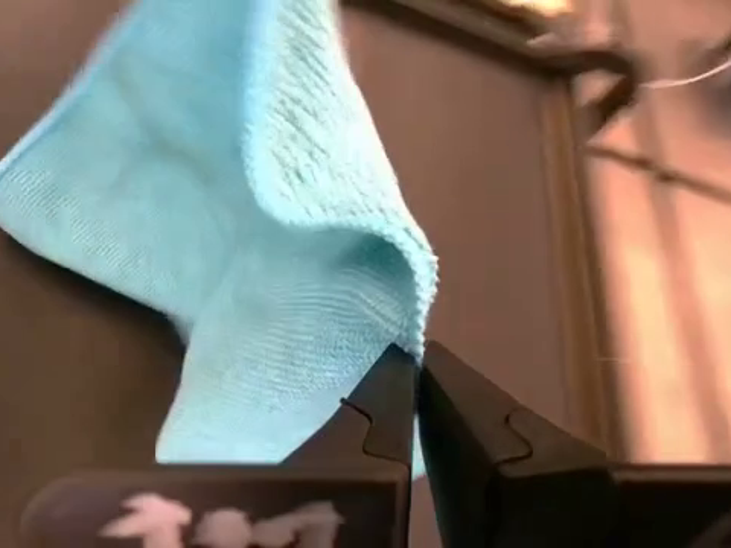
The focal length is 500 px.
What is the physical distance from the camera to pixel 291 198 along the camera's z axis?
12.2cm

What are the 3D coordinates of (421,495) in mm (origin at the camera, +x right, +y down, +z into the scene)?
(30, 119, 263)

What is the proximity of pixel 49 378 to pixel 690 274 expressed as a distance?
1998mm

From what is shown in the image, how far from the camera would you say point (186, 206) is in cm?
23.2

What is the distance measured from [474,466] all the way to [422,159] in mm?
340

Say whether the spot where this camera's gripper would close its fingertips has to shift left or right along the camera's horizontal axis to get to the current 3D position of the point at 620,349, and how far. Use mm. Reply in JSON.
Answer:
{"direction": "right", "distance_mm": 162}

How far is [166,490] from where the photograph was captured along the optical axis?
0.03 m

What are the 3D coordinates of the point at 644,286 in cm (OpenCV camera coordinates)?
(93.1, 4.3, 163.7)

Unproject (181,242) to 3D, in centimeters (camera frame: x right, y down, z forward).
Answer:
(-8.8, -1.5, 23.7)

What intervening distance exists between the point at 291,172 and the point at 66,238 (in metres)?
0.17

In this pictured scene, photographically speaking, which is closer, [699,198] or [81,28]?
[81,28]

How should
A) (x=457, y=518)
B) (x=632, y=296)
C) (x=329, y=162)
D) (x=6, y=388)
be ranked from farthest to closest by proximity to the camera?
(x=632, y=296) > (x=6, y=388) > (x=329, y=162) > (x=457, y=518)

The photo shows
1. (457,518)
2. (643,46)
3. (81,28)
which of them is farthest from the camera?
(643,46)

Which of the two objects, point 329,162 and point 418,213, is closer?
point 329,162

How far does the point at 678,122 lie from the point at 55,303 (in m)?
2.61

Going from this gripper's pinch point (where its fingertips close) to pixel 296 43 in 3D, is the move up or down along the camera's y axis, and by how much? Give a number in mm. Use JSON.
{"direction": "up", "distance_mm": 79}

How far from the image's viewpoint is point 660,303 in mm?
1621

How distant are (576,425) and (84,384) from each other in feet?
0.94

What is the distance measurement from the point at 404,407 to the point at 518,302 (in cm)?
29.3

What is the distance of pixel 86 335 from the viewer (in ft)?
0.81

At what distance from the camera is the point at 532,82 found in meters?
0.48

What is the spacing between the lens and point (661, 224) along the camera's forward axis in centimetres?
183.2

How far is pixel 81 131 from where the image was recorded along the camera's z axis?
222mm

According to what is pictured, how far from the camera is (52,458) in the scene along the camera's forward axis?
0.716 ft

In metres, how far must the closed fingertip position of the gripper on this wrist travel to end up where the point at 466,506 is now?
0.04

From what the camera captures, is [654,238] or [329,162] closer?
[329,162]

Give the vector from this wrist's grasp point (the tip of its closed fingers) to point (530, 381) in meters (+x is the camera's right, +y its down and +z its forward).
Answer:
(0.097, 0.050, 0.210)
